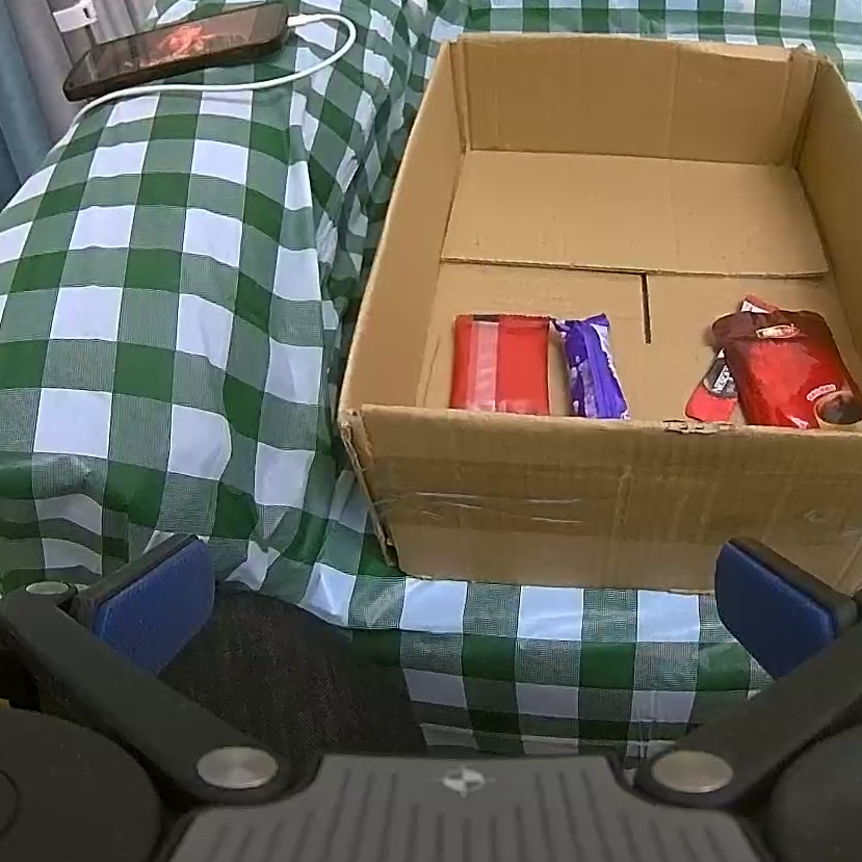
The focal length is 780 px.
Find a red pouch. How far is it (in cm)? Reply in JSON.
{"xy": [498, 351], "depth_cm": 44.8}
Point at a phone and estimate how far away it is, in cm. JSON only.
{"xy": [243, 32], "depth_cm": 48.2}
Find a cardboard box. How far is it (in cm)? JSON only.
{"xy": [643, 183], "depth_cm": 56.2}
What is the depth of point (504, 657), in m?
0.38
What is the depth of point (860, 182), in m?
0.44
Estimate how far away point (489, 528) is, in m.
0.36
